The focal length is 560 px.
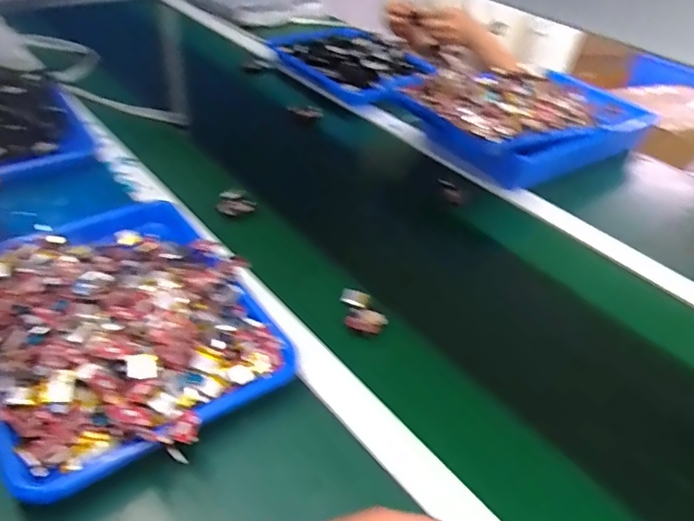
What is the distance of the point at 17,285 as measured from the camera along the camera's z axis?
55.4 cm

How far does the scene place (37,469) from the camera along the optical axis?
437mm

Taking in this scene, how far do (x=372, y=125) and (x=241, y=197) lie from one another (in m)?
0.321

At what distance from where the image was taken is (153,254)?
0.624 m

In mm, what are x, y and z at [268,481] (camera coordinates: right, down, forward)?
(-69, 195, 492)

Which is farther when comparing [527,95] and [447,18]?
[447,18]

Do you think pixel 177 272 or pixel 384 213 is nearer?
pixel 177 272

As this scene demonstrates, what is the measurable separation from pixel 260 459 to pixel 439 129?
53.9 centimetres

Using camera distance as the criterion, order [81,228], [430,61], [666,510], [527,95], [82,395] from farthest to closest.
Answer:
1. [430,61]
2. [527,95]
3. [666,510]
4. [81,228]
5. [82,395]

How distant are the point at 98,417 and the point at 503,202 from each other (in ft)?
1.928

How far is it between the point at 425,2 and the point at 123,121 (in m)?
0.630

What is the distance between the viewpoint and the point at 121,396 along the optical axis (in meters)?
0.454

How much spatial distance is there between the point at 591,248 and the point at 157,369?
1.896 feet

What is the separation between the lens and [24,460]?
435 millimetres

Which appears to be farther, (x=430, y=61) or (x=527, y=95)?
(x=430, y=61)

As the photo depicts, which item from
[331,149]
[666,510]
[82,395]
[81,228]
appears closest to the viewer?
[82,395]

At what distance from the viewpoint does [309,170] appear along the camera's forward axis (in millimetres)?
984

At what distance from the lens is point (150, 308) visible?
0.510 m

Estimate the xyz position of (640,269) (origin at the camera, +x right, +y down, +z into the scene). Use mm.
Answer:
(387, 11, 729)

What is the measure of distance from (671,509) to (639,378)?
0.571ft

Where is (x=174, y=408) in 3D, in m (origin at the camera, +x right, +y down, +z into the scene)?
(-0.144, 0.123, 0.469)

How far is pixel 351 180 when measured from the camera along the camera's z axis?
3.230 ft

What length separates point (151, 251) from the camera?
2.062ft
